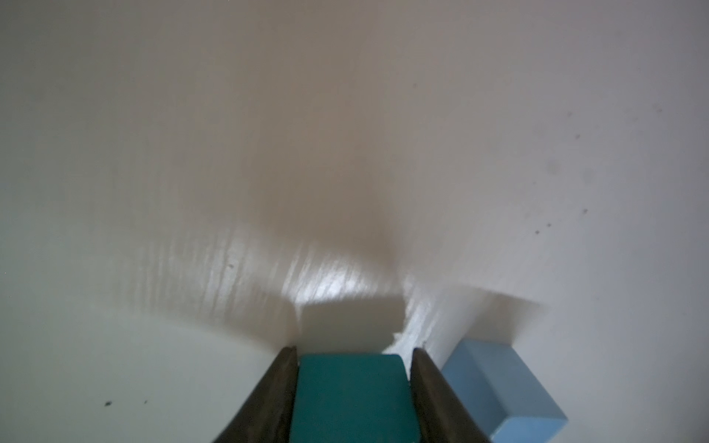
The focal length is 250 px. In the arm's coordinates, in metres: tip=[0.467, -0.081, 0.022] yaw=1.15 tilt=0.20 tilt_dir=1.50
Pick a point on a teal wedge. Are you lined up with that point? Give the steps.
Teal wedge: pixel (351, 395)
Where the gripper would land: (353, 360)
Gap right in the image ≈ -0.003 m
Gap up in the image ≈ 0.002 m
Image right, in the arm's axes = (cos(yaw), sin(yaw)) = (cos(1.15), sin(1.15)) = (0.408, 0.913)
Image up, in the arm's axes = (-sin(yaw), cos(yaw)) = (-0.913, 0.408)
Move = gap right × image right + gap up × image up = -0.003 × (0.408, 0.913) + 0.002 × (-0.913, 0.408) = (-0.003, -0.002) m
Target = tip + move = (0.467, -0.081) + (-0.003, -0.002) = (0.464, -0.083) m
Length of the move = √((-0.003)² + (-0.002)²) = 0.004 m
Lined up (within 0.02 m)? 0.004 < 0.02, so yes
